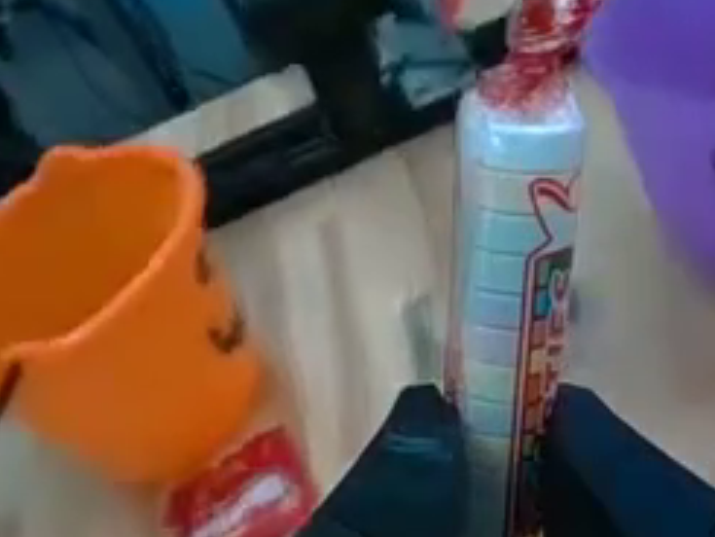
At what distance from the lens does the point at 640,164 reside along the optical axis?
42.1 cm

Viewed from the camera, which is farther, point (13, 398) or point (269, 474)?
point (269, 474)

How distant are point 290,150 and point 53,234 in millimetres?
197

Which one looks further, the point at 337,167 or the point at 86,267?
the point at 337,167

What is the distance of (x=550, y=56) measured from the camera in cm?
9.3

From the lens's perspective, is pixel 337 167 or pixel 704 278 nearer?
pixel 704 278

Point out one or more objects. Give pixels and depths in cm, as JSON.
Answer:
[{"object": "white-and-pink candy stick", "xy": [518, 287], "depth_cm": 9.7}]

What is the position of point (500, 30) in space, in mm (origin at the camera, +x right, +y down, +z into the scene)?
(104, -171, 680)

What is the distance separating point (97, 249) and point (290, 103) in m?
0.261

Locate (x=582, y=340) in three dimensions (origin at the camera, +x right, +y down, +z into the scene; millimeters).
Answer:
(114, 36, 472)

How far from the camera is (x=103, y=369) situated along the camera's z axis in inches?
17.15

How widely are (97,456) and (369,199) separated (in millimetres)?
246

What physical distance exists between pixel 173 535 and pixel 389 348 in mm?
149

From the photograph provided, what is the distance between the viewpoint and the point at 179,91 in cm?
196.3

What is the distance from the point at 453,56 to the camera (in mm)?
659

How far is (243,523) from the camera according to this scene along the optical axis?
0.468 meters

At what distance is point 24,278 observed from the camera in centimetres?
53.9

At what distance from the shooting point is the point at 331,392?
521 millimetres
